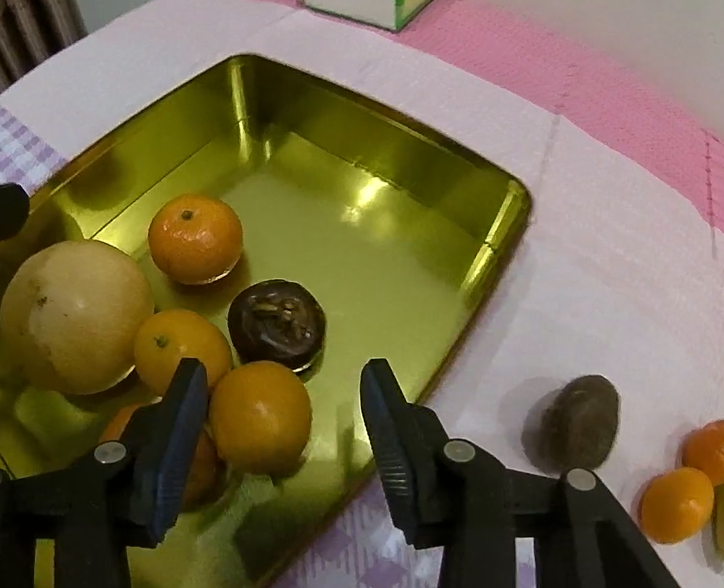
Point to the large yellow fruit.
Answer:
(76,318)
how far away is the spot at (205,311) from the camera in this shot
Answer:
18 cm
I want the one farther from the camera, the gold metal tray at (460,178) or the spot at (415,21).
Answer:
the spot at (415,21)
Can you see the mandarin? Return a boolean.
Answer:
true
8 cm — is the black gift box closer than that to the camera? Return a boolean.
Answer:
I can't see the black gift box here.
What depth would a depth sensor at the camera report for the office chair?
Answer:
I don't see any office chair in this image.
